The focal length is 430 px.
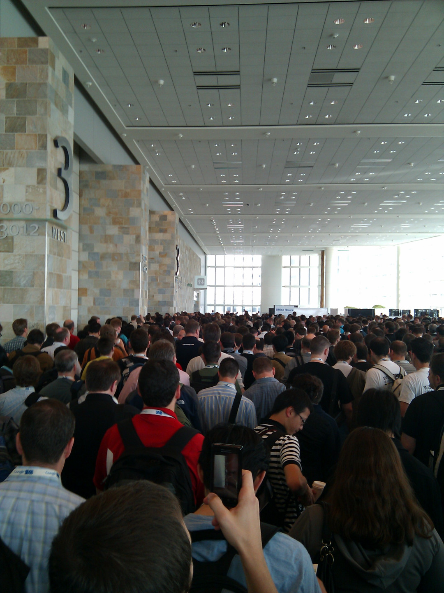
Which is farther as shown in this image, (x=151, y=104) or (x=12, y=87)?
(x=151, y=104)

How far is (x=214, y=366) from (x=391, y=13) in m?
9.30

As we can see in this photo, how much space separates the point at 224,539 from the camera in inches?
51.6

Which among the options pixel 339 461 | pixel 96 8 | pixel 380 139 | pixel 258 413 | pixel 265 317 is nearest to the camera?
pixel 339 461

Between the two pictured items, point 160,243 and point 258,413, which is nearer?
point 258,413

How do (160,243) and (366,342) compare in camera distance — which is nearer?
(366,342)

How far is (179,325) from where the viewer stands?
10156 mm

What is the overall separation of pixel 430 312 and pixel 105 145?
25.2 meters

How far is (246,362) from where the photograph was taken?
6172mm

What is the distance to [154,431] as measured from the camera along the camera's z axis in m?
2.29

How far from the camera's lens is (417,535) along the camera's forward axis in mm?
1654

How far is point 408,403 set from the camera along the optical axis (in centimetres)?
434

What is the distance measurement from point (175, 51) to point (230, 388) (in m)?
10.1

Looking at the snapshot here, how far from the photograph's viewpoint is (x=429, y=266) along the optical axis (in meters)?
41.5

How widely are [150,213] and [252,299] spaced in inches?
1320

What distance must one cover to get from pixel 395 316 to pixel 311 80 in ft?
72.3

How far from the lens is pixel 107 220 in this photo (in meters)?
16.7

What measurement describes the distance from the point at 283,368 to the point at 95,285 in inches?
478

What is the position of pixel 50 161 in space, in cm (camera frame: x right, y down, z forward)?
(-389, -305, 980)

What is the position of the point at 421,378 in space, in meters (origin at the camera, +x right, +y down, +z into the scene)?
(2.01, 0.83, 4.37)

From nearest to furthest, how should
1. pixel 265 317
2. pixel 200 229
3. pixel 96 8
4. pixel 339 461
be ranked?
pixel 339 461 → pixel 96 8 → pixel 265 317 → pixel 200 229

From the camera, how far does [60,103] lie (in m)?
10.4

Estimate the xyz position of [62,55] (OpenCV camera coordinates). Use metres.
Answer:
(-3.95, -5.95, 10.71)
